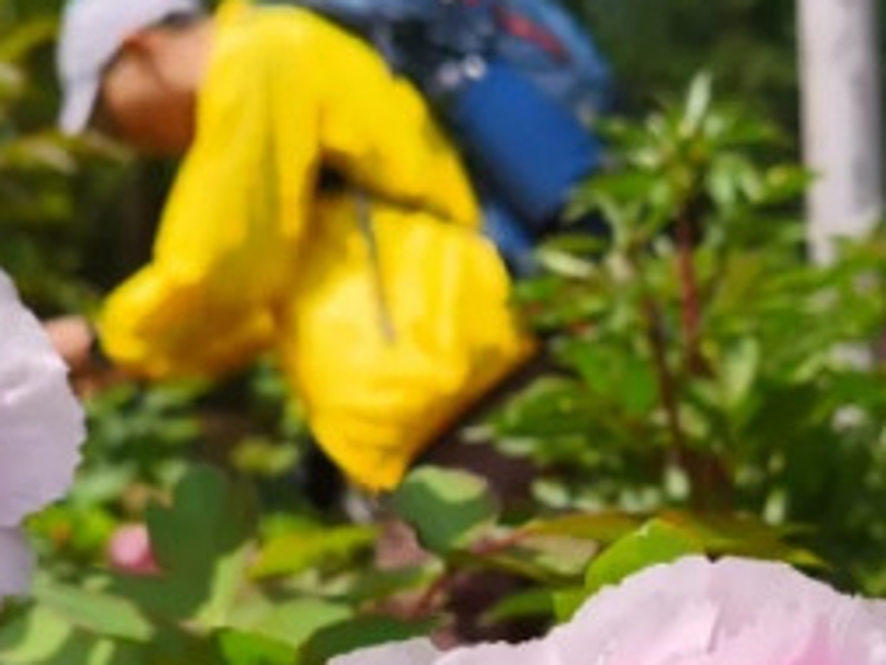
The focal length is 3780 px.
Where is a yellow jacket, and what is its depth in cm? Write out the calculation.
Pixel: (323, 246)
Edge pixels: (218, 8), (414, 456)
Apparent span = sqrt((414 - 218)^2 + (456 - 8)^2) = 489 px
True span: about 62.7 cm
Distance = focal length * true span / apparent span = 3780 * 62.7 / 489 = 484.7 cm
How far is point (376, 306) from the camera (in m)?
4.84
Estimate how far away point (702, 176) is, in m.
3.23
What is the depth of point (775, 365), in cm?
324.2
